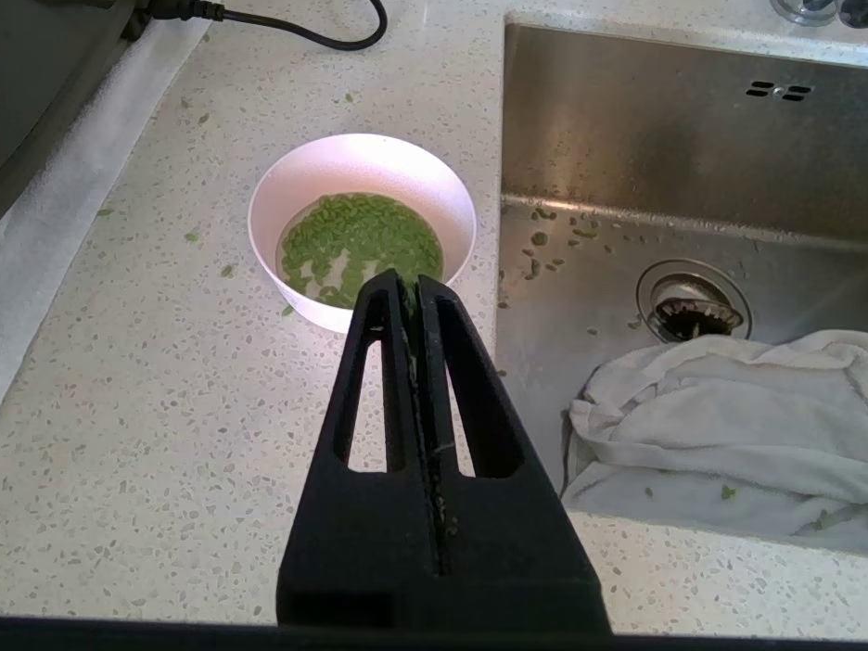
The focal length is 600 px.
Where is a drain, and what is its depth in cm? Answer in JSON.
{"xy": [694, 304], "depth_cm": 60.6}
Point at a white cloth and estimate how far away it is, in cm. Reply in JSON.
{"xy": [772, 440], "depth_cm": 53.4}
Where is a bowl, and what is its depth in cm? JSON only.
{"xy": [347, 162], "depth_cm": 33.8}
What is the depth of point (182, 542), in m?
0.281
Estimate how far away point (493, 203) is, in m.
0.383
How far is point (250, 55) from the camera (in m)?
0.444
